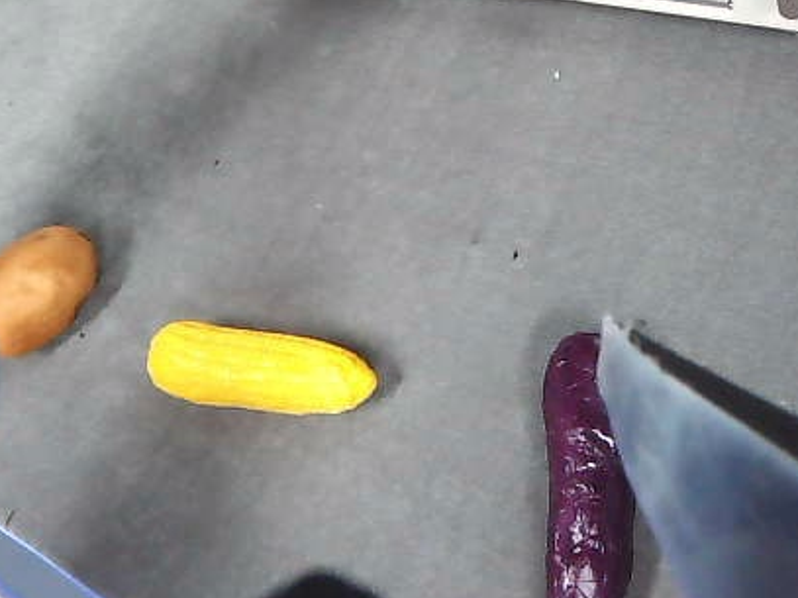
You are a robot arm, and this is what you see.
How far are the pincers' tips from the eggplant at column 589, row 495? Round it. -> Distance is 11 in.
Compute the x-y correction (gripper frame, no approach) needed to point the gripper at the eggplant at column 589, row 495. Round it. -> Go 5 in right and 7 in down.
